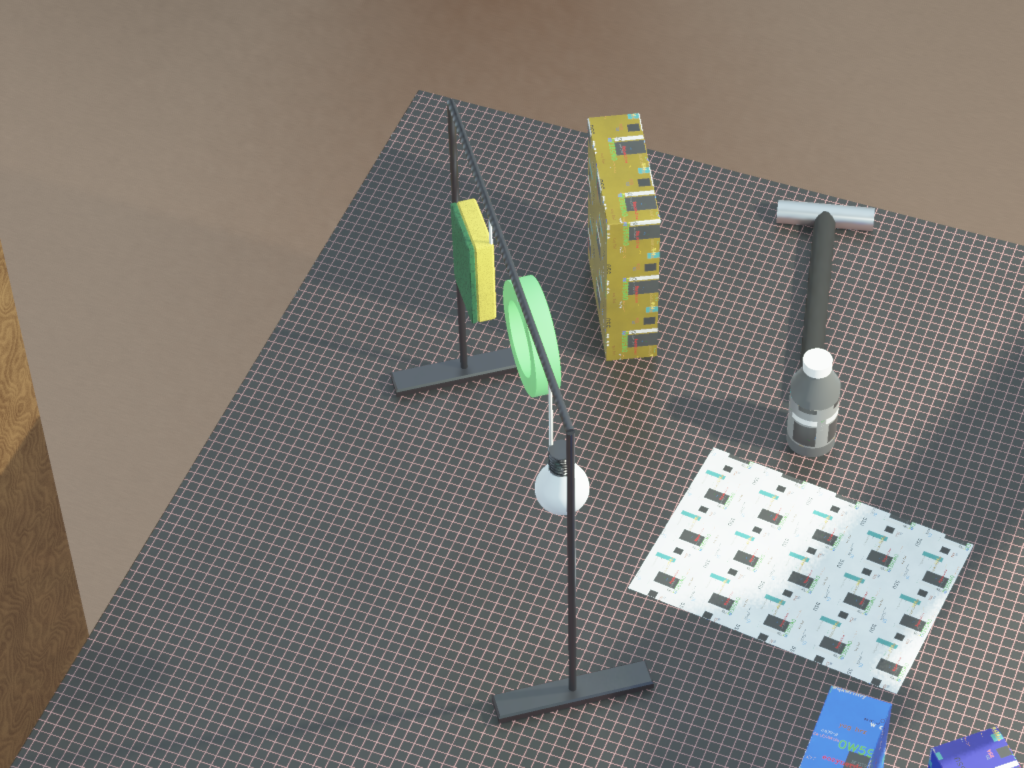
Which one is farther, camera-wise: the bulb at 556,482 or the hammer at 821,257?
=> The hammer, I'd say.
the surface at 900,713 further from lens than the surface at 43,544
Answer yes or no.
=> no
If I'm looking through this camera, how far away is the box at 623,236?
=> That's 3.00m.
